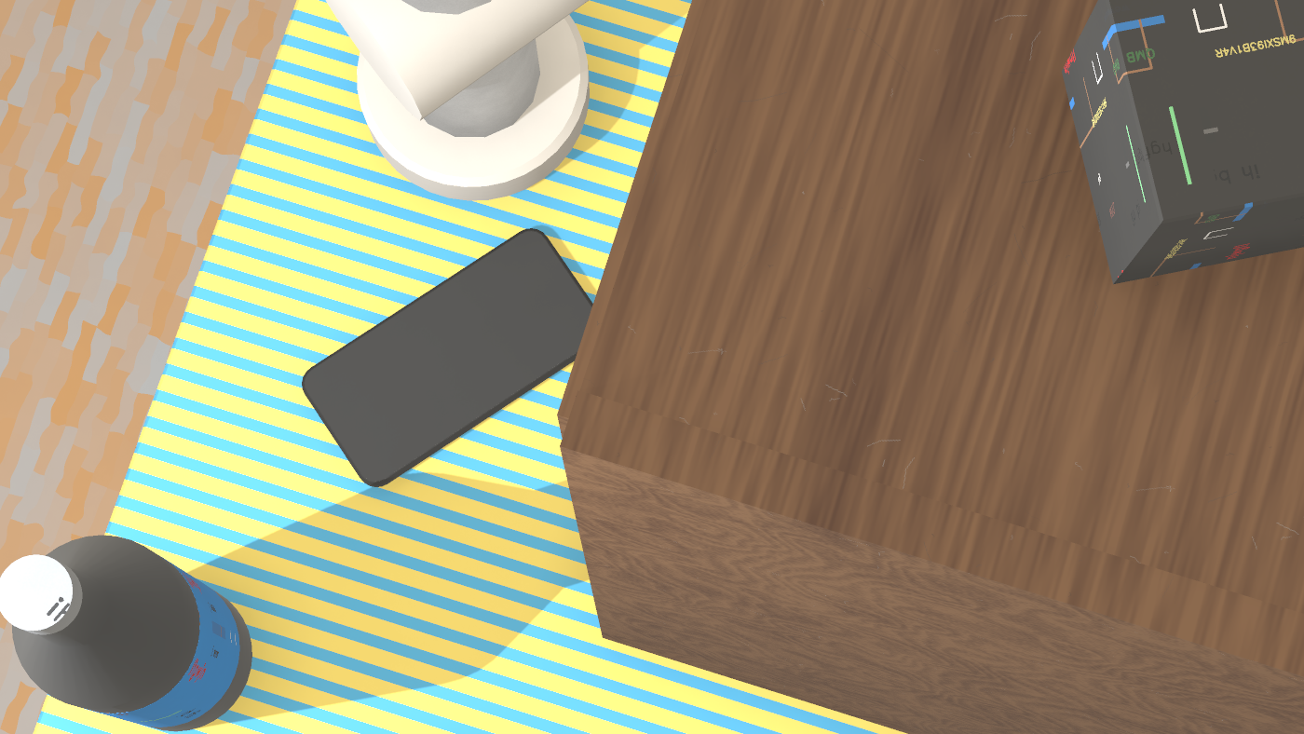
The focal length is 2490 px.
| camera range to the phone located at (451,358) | 129.6 centimetres |
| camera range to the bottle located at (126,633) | 105.3 centimetres |
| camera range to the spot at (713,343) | 70.3 centimetres |
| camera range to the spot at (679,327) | 70.4 centimetres |
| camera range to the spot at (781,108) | 71.7 centimetres |
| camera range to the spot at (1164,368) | 70.1 centimetres |
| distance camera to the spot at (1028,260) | 70.8 centimetres |
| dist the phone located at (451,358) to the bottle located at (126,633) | 29.4 centimetres |
